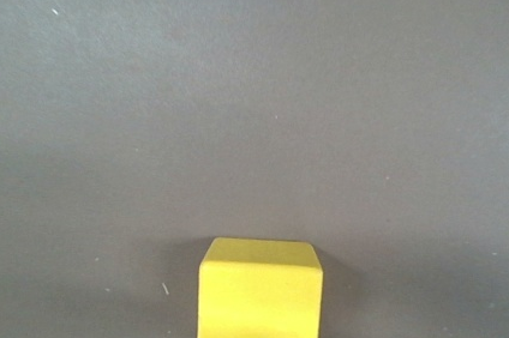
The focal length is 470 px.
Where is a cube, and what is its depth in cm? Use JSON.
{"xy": [257, 308], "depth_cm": 18.5}
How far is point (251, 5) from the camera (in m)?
0.214
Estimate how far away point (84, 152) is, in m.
0.226
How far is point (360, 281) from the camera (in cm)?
23.4
